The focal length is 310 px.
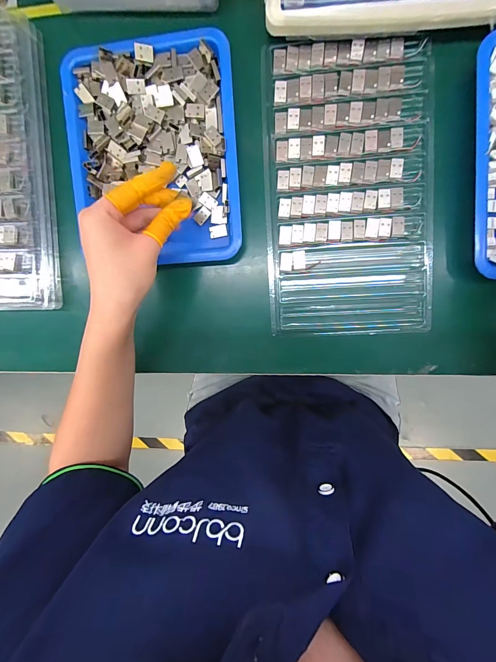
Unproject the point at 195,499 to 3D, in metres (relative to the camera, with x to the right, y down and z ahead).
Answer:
(-0.036, 0.117, 0.211)

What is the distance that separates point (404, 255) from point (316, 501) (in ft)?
0.81

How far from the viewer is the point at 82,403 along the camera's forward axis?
294 millimetres

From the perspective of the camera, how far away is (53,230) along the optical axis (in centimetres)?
34.6

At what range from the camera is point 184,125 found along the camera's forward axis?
0.31 meters

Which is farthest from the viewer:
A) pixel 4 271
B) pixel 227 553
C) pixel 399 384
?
pixel 399 384

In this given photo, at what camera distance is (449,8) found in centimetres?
26.2

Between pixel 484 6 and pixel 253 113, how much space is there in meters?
0.21

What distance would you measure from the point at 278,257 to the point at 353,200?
0.309ft

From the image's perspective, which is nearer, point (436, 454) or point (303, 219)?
point (303, 219)

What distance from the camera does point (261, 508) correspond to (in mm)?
199

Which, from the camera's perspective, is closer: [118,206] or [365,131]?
[118,206]

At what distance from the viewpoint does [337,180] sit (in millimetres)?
310

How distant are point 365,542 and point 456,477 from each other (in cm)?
100.6

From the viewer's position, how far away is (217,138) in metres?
0.31

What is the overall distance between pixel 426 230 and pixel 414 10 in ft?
0.61

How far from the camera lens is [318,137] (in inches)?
12.08

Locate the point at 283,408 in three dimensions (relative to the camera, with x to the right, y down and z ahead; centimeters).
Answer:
(3.9, 8.6, 34.0)

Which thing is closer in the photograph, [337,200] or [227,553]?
[227,553]

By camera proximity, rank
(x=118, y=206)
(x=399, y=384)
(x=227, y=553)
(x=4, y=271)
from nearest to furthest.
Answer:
1. (x=227, y=553)
2. (x=118, y=206)
3. (x=4, y=271)
4. (x=399, y=384)

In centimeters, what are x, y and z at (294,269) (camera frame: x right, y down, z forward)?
(5.0, -6.5, 32.4)

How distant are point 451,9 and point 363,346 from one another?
306 millimetres

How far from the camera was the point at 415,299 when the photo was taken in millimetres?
317
